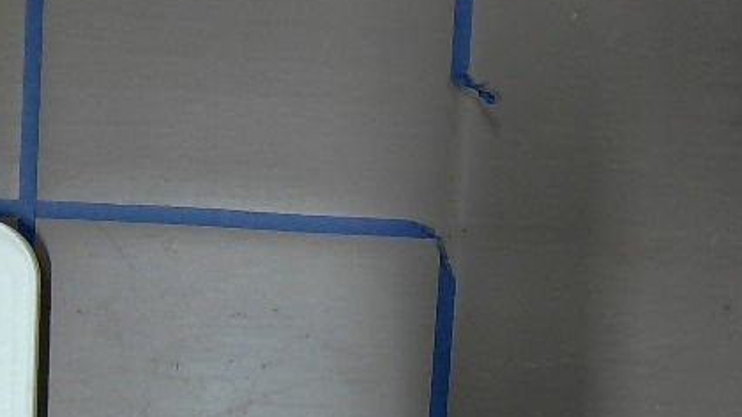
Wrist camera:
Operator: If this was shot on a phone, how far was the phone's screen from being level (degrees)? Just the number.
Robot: 4
